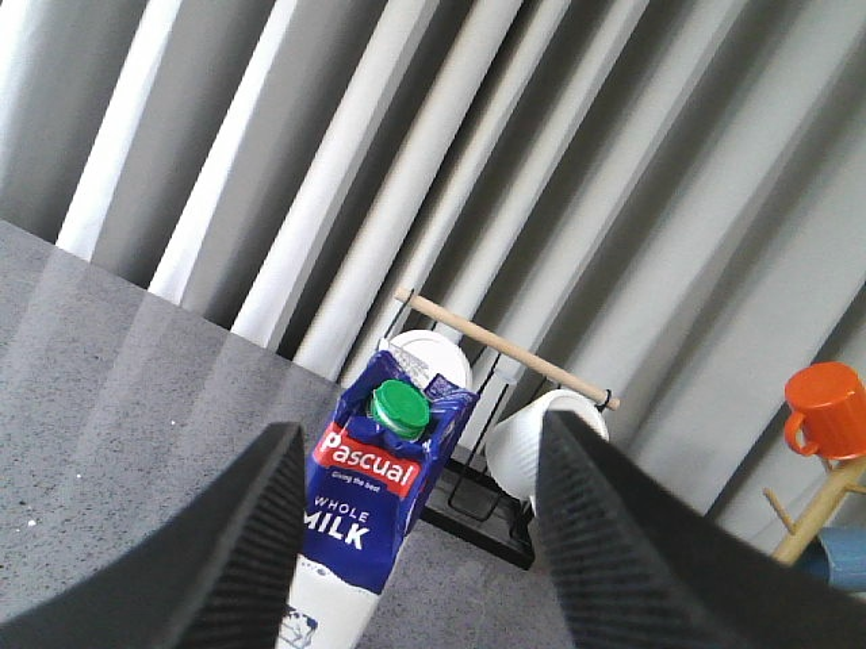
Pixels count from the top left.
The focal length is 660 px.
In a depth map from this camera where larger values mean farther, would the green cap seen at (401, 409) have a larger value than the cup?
No.
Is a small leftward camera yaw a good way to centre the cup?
No.
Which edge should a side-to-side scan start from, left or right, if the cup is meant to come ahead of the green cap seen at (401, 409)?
Right.
